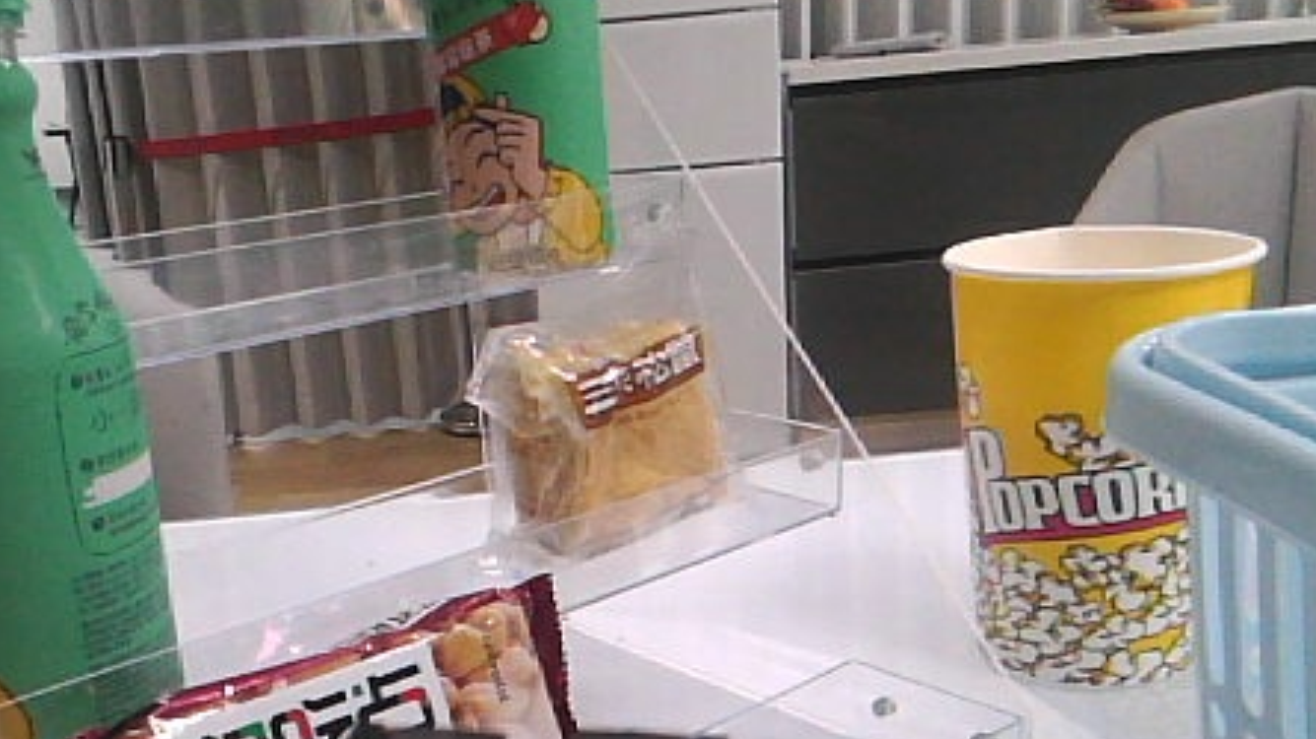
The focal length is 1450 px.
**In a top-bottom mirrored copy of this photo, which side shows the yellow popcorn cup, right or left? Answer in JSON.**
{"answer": "right"}

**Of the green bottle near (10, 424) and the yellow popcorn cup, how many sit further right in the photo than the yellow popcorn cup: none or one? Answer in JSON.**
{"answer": "none"}

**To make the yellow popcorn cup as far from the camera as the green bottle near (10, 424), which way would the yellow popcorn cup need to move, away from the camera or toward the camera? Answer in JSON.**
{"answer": "toward the camera"}

